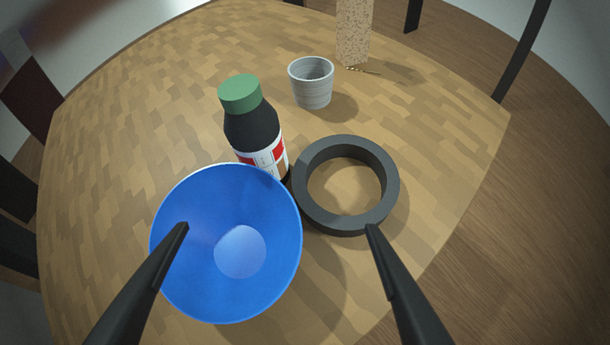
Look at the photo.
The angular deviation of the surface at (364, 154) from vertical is 0°.
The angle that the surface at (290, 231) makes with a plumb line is 31°.
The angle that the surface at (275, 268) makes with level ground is 53°.
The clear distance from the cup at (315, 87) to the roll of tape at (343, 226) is 6.4 cm.
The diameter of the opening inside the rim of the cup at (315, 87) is 5.1 cm.
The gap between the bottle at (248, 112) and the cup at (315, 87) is 7.6 cm.
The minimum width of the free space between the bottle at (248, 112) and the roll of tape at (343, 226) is 0.7 cm.
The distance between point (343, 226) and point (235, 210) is 10.0 cm.
